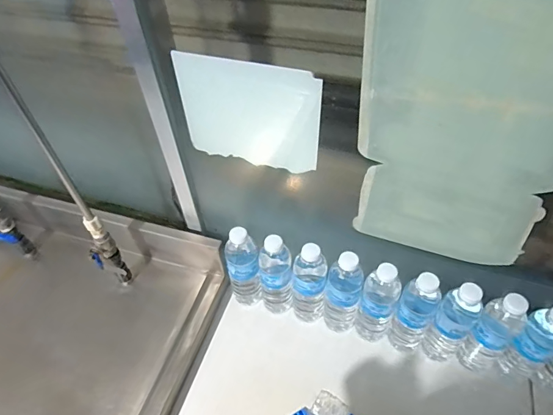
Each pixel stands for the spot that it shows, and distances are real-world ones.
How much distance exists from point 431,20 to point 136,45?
346 mm

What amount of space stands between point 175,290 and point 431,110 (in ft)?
1.908

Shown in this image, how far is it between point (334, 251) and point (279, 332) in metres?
0.206

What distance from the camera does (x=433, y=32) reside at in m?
0.401

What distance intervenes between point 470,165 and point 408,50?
0.165m

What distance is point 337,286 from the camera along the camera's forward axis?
68.4cm

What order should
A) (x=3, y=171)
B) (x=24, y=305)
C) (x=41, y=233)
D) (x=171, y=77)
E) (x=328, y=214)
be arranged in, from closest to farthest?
1. (x=171, y=77)
2. (x=328, y=214)
3. (x=24, y=305)
4. (x=41, y=233)
5. (x=3, y=171)

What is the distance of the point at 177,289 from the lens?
797 millimetres

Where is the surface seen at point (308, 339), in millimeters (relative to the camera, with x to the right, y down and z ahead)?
(62, 255, 766)

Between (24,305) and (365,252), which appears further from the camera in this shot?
(24,305)

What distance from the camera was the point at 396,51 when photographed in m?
0.418

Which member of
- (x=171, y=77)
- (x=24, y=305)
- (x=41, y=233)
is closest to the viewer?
(x=171, y=77)

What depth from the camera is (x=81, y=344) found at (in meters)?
0.741

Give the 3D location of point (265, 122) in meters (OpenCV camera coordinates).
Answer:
(-0.015, -0.119, 0.556)

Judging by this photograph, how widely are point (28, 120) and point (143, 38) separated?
0.185m

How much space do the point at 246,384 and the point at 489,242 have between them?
1.540 ft

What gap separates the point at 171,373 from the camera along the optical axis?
2.242ft

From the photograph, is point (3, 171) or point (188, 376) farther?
point (3, 171)

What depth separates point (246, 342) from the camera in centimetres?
76.3

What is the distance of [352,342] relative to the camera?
75.6 cm

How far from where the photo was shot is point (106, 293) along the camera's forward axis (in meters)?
0.795

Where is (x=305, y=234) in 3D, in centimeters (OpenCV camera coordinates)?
(5.1, 4.8, 70.5)

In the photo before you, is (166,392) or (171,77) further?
(166,392)
